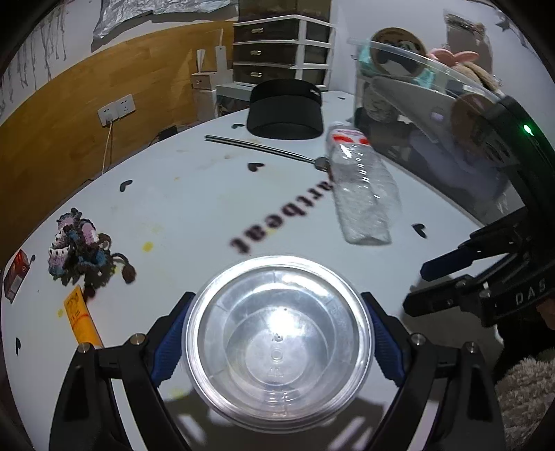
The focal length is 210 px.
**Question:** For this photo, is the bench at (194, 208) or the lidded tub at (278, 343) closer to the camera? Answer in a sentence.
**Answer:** Of the bench at (194, 208) and the lidded tub at (278, 343), the shallower in depth is the lidded tub.

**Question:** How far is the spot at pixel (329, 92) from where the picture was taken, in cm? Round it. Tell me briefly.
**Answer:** The depth of the spot at pixel (329, 92) is 63 cm.

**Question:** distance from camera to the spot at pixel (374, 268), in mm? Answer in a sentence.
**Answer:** In this image, the depth of the spot at pixel (374, 268) is roughly 202 mm.

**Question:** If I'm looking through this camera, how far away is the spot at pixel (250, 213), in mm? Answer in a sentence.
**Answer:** The spot at pixel (250, 213) appears at a camera distance of 245 mm.

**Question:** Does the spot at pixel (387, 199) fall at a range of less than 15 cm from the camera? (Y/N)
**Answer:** N

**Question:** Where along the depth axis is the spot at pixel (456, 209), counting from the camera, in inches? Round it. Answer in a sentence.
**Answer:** Relative to the camera, the spot at pixel (456, 209) sits at a depth of 10 in.

